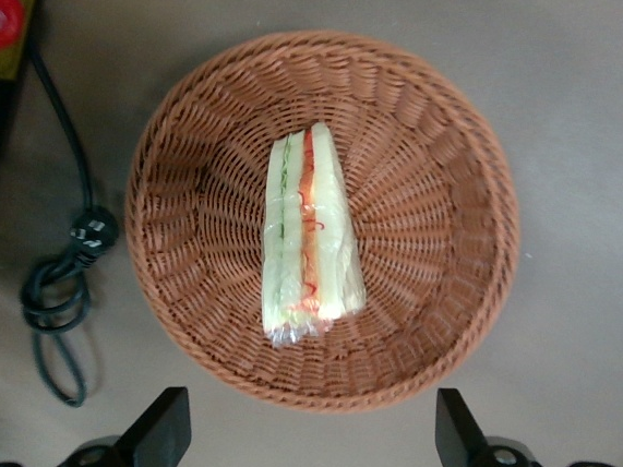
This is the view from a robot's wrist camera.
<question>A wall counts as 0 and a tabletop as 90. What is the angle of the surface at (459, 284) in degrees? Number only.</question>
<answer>32</answer>
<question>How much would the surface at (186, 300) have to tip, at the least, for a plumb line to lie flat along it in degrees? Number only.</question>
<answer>33</answer>
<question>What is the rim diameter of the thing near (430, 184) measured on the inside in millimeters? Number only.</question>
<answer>272</answer>
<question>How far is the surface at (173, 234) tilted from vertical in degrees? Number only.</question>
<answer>31</answer>
